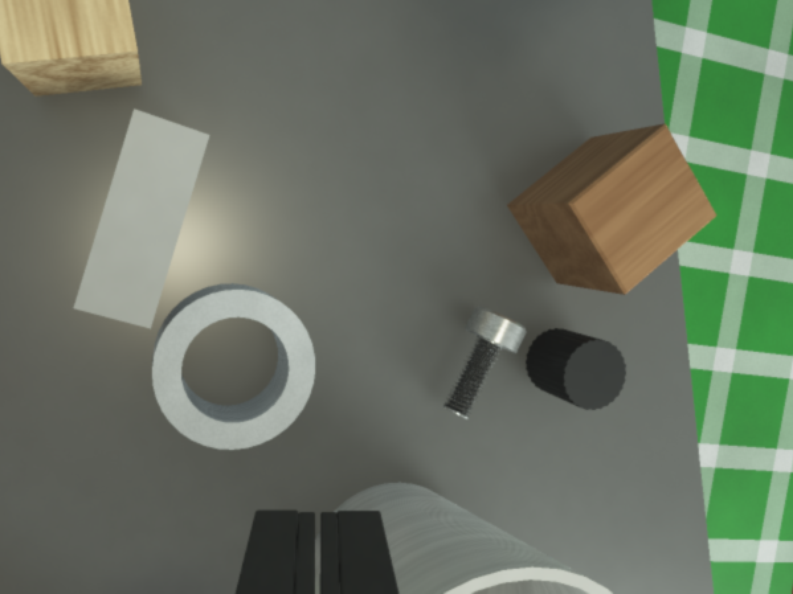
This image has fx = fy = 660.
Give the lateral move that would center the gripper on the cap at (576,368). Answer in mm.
Right: 86 mm

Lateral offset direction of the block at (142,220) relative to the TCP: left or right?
Left

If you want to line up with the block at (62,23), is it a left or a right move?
Left

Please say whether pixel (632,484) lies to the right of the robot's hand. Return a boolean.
True

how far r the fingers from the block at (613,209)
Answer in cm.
14.8 cm

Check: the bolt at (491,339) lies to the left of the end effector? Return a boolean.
False

